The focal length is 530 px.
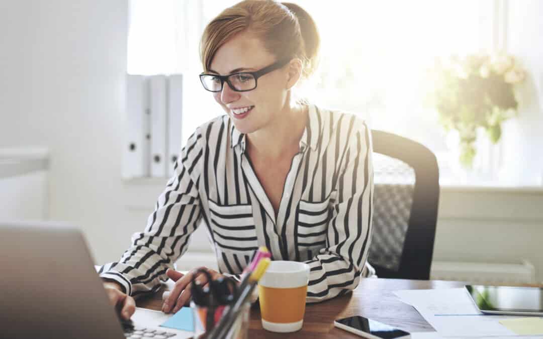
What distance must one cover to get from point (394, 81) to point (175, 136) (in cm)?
104

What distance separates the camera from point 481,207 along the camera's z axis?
84.1 inches

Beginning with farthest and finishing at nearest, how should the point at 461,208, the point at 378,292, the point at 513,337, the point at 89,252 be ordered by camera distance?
the point at 461,208
the point at 378,292
the point at 513,337
the point at 89,252

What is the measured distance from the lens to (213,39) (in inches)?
44.0

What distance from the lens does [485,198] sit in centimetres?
213

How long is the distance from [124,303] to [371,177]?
63 cm

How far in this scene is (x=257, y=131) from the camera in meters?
1.29

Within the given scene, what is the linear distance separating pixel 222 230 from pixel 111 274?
0.38m

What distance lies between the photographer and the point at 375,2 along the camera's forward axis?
7.99ft

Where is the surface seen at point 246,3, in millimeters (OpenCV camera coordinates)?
(-57, -374, 1189)

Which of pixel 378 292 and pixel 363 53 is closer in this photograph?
pixel 378 292

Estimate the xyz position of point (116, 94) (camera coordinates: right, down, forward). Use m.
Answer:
(-0.67, -0.32, 2.28)

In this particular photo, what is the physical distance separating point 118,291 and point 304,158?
572 mm

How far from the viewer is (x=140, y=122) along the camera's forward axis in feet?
7.32

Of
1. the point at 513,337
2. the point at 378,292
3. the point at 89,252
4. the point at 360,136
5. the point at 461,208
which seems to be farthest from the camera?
the point at 461,208

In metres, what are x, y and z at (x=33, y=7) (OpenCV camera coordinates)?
(-1.03, -0.70, 2.29)

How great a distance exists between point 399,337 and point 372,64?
1895 millimetres

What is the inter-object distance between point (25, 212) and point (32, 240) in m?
1.80

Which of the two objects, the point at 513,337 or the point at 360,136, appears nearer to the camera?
the point at 513,337

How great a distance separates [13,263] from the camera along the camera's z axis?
1.87 feet

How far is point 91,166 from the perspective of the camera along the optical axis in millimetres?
2307

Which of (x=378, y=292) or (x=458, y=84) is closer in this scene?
(x=378, y=292)

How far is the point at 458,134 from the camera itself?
2.31 meters
